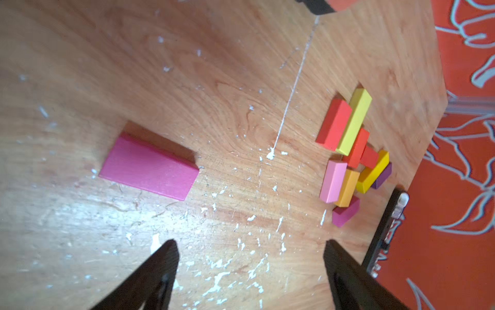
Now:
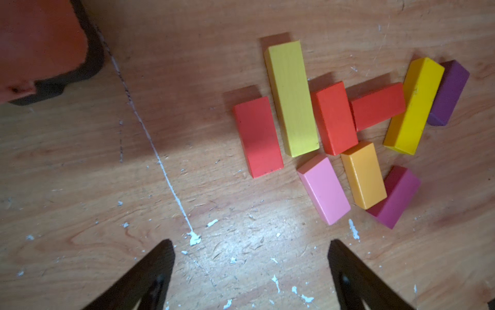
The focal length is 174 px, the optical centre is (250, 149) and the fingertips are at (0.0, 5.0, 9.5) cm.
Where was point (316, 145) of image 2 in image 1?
[348, 153]
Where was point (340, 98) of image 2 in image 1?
[364, 140]
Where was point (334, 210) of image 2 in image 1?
[332, 195]
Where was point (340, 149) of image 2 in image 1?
[351, 164]
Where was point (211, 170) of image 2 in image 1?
[305, 121]
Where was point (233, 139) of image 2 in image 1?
[322, 115]
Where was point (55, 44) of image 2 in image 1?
out of view
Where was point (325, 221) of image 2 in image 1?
[323, 199]
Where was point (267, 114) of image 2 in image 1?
[344, 120]
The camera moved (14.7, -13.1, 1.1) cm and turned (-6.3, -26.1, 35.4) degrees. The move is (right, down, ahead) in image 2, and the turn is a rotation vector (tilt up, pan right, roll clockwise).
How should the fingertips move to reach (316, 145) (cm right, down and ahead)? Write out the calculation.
Same point in image 1: (348, 153)
Lens distortion: small
Corrected for the turn = (348, 153) rotated by (6.3, 26.1, -35.4) degrees = (465, 10)
Disparity in x = 465 - 316 = 149 px
Pixels from centre = 465 - 250 = 215 px
Depth = (focal length * move right - pixels from centre * move ahead) / disparity = (174 * 14.7 - 215 * 1.1) / 149 = (2557.8 - 236.5) / 149 = 2321.3 / 149 = 15.6 cm
Right of the camera = (x - centre x) * depth / focal length = (316 - 250) * 15.6 / 174 = 5.9 cm
Down from the camera = (y - centre y) * depth / focal length = (145 - 149) * 15.6 / 174 = -0.4 cm
From the fingertips = (right, down, depth) - fingertips = (5.9, -0.4, 15.6) - (0.0, 5.0, 9.5) = (5.9, -5.4, 6.1) cm
Between the fingers? no
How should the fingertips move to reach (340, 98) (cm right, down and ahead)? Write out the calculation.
Same point in image 1: (364, 140)
Lens distortion: small
Corrected for the turn = (364, 140) rotated by (6.3, 26.1, -35.4) degrees = (485, -30)
Disparity in x = 485 - 340 = 145 px
Pixels from centre = 485 - 250 = 235 px
Depth = (focal length * move right - pixels from centre * move ahead) / disparity = (174 * 14.7 - 235 * 1.1) / 145 = (2557.8 - 258.5) / 145 = 2299.3 / 145 = 15.9 cm
Right of the camera: about 8.3 cm
Down from the camera: about -4.4 cm
From the fingertips = (right, down, depth) - fingertips = (8.3, -4.4, 15.9) - (0.0, 5.0, 9.5) = (8.3, -9.4, 6.4) cm
Between the fingers? no
